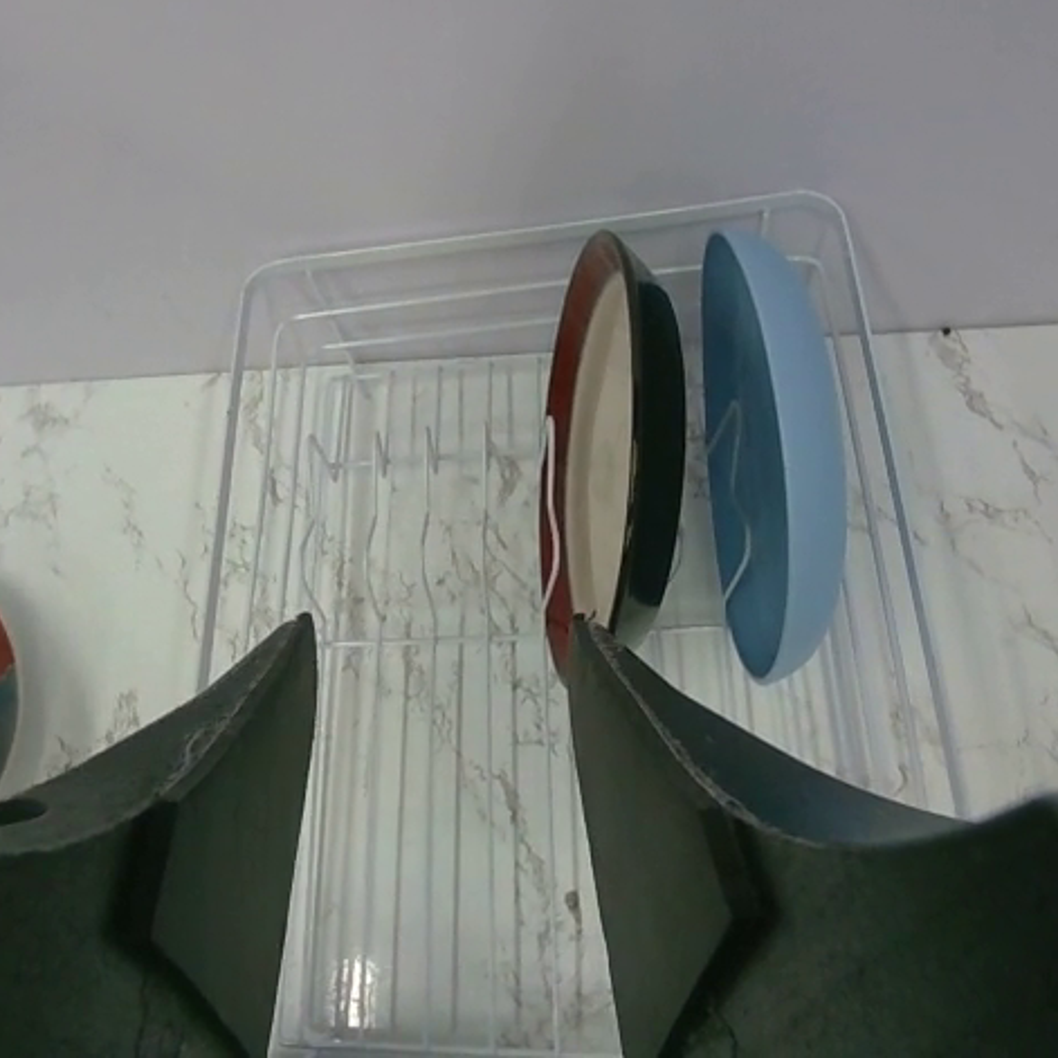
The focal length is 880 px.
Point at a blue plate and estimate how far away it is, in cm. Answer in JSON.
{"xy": [773, 407], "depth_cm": 29.5}
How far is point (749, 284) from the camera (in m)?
0.309
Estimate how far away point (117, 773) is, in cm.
8.5
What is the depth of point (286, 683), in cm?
11.9
